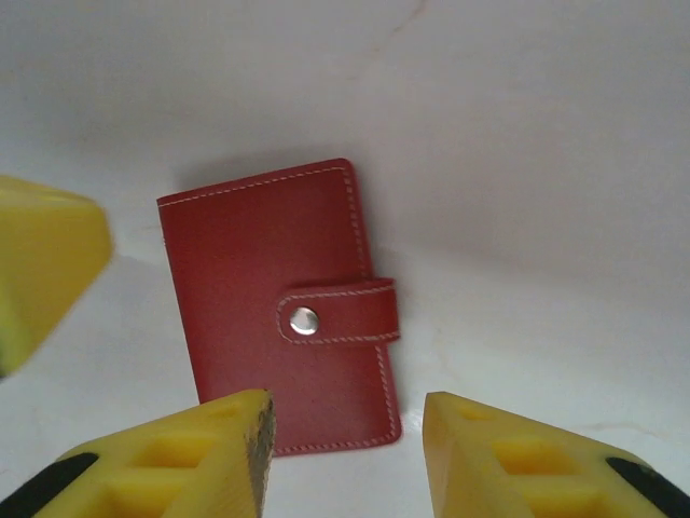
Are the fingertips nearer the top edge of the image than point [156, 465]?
Yes.

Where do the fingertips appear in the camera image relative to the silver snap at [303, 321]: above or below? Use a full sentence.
The fingertips appear below the silver snap at [303, 321] in the camera image.

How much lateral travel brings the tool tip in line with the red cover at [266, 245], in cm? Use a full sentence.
Compared with the fingertips, the red cover at [266, 245] sits off to the side by 2.9 centimetres left.

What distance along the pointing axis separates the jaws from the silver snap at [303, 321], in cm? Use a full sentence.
The forward offset of the silver snap at [303, 321] from the gripper's fingertips along the gripper's pointing direction is 5.2 centimetres.

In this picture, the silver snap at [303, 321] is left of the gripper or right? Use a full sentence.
Relative to the end effector, the silver snap at [303, 321] falls on the left.

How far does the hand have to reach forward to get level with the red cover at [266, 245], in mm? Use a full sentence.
The gripper's remaining advance to be level with the red cover at [266, 245] is 66 millimetres.

